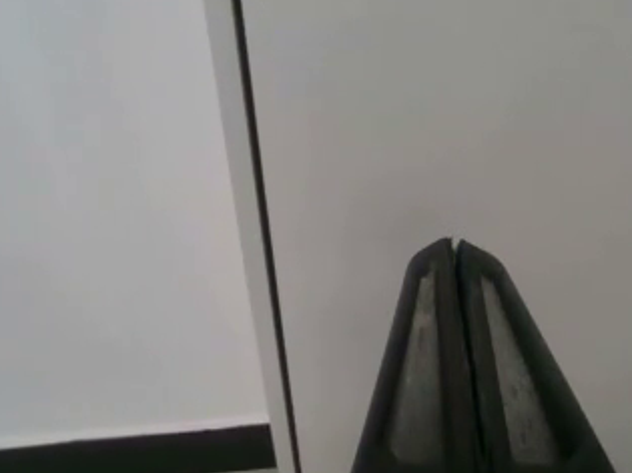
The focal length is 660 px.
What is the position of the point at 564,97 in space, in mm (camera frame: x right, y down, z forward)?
(97, -55, 251)

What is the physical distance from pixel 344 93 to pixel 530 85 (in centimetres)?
7.2

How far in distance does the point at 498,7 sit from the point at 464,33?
15mm

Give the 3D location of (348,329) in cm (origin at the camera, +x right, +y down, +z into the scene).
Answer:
(1.5, 4.4, 30.6)

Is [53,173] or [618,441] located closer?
[618,441]

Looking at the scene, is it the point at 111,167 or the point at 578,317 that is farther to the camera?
the point at 111,167

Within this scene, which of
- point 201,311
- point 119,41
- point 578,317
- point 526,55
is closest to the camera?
point 526,55

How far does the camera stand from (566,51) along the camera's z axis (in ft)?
0.79

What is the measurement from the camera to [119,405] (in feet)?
2.19

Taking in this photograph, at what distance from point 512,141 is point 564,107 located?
0.02 meters

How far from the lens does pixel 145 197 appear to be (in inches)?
21.54

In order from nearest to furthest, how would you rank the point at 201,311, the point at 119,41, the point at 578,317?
the point at 578,317, the point at 119,41, the point at 201,311

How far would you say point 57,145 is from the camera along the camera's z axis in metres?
0.52

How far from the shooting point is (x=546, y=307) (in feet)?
1.00

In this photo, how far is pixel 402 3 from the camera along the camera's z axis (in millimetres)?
230

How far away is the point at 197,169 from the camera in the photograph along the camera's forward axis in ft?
1.76

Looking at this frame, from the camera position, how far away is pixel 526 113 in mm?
254

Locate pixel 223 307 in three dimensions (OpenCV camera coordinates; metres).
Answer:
(-0.083, 0.066, 0.611)

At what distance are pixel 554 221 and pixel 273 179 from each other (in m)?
0.12

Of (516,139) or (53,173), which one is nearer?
(516,139)

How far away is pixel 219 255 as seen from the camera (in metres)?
0.58

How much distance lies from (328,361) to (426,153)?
11.6 cm
